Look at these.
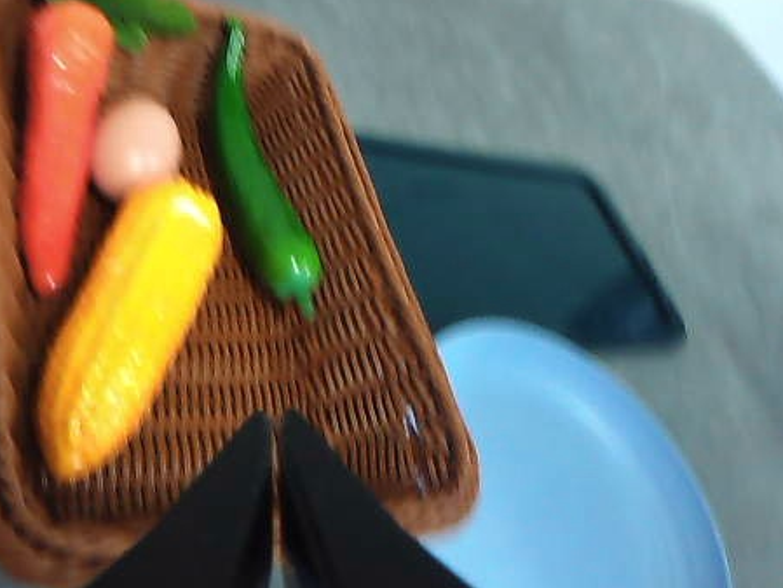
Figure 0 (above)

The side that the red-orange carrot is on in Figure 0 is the left.
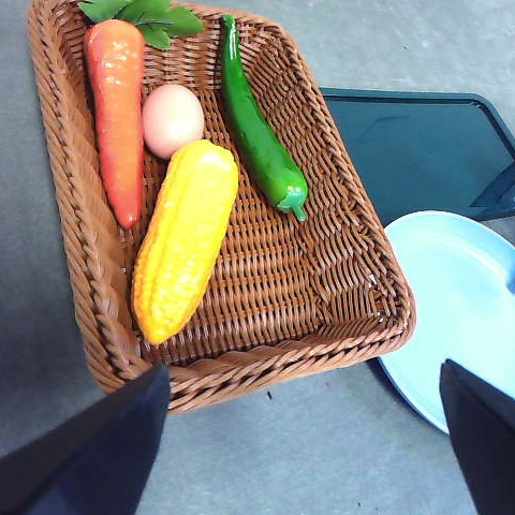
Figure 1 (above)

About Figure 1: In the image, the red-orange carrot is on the left.
